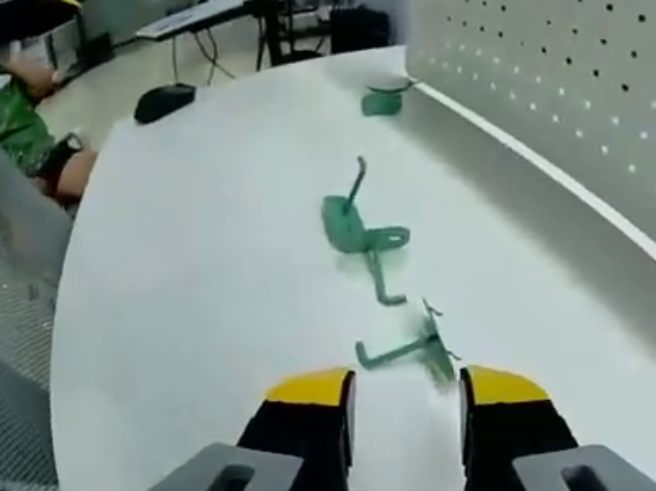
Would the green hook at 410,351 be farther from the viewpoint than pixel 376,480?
Yep
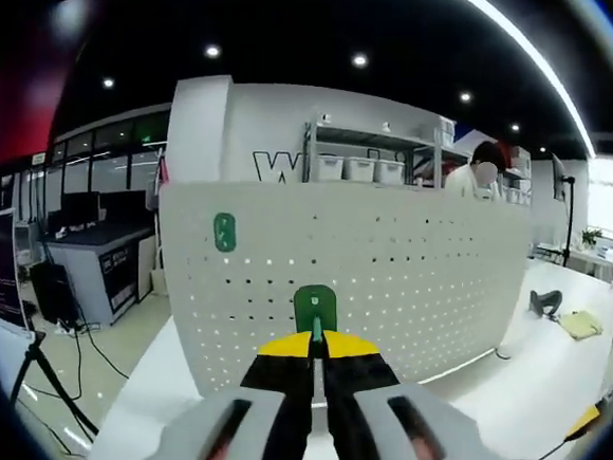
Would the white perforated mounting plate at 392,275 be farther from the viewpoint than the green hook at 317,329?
Yep
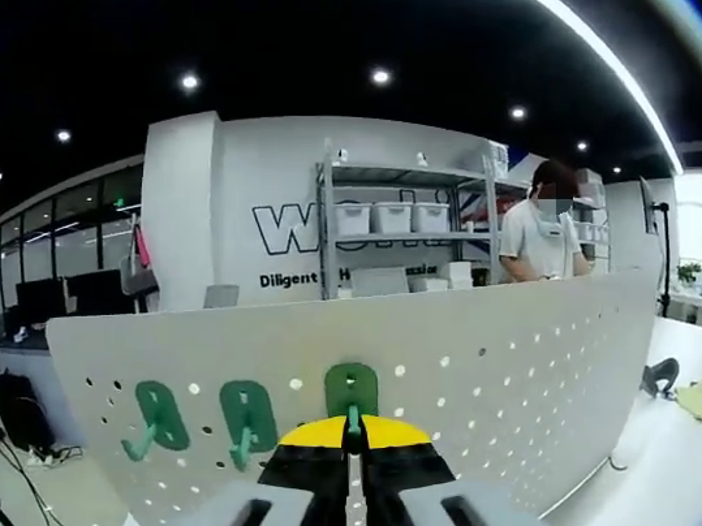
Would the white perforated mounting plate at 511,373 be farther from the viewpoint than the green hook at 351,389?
Yep
